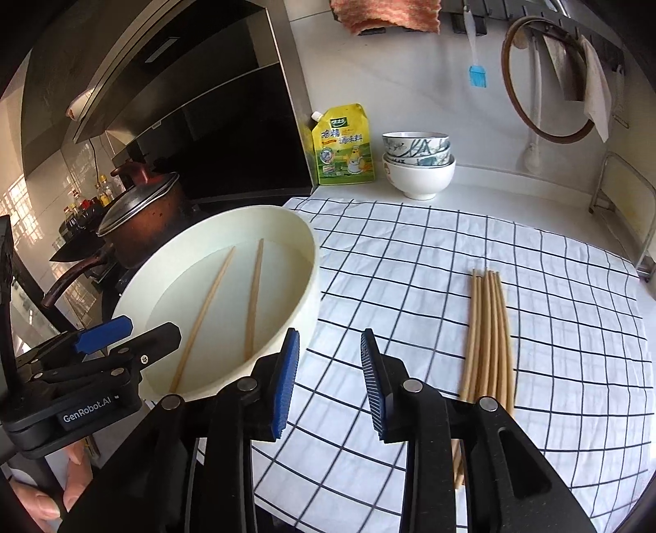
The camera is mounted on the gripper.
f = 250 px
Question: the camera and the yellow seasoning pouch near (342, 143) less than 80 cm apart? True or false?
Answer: True.

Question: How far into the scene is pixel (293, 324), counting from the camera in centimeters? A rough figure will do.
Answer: Approximately 19 cm.

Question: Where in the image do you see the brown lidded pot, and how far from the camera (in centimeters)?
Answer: (143, 213), 30 cm

